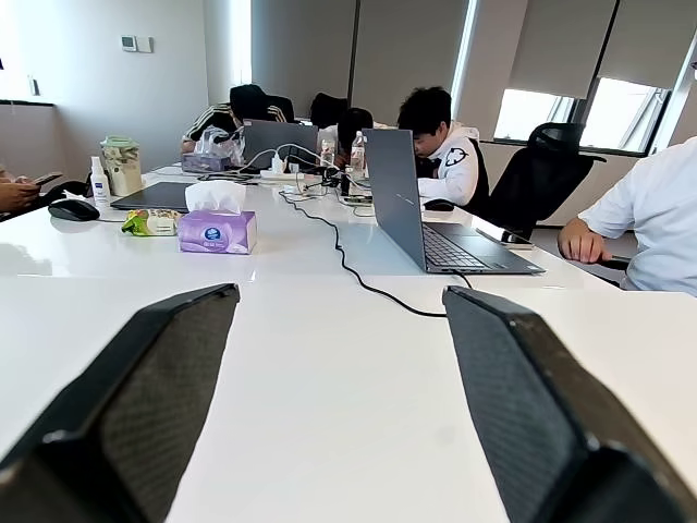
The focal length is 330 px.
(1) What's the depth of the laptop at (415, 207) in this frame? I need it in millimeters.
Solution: The depth is 579 mm.
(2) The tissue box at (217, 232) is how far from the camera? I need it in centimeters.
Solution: Estimated at 60.6 cm.
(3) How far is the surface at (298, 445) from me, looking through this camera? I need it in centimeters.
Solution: Maybe 26.5 cm.
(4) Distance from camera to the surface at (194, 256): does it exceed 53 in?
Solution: no
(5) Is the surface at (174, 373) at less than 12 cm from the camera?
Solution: yes
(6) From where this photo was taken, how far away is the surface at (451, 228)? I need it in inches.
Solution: The depth is 35.9 in.
